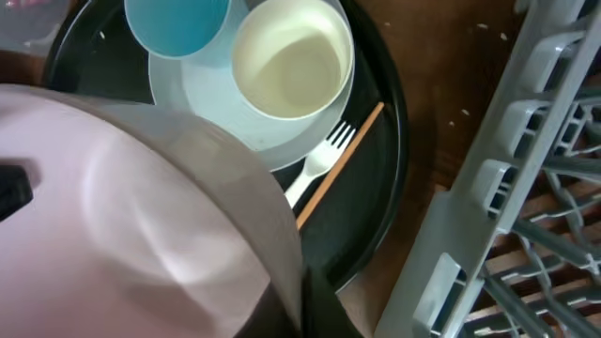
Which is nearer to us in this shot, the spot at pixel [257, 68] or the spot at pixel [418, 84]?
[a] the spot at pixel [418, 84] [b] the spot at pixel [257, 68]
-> [b] the spot at pixel [257, 68]
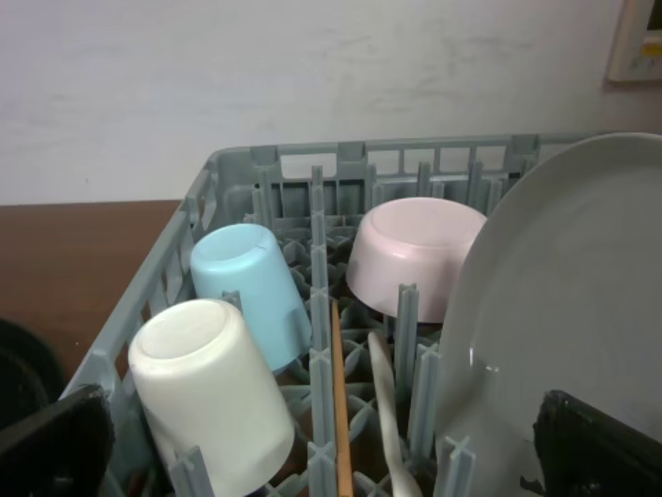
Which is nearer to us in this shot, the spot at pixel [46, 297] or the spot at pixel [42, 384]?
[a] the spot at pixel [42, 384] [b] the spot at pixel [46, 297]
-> [a] the spot at pixel [42, 384]
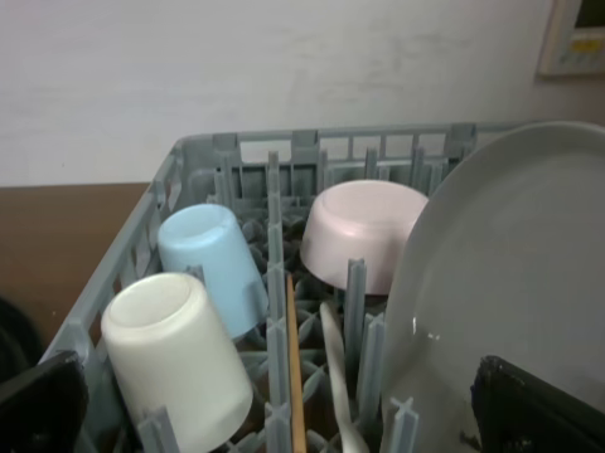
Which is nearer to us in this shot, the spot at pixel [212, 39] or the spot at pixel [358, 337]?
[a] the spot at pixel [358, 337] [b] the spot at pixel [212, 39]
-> [a] the spot at pixel [358, 337]
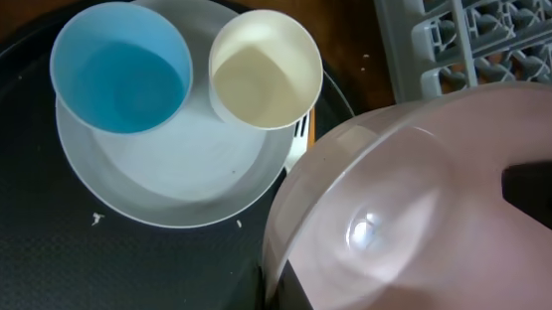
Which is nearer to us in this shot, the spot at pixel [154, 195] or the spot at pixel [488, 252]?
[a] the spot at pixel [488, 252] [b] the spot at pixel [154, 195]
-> [a] the spot at pixel [488, 252]
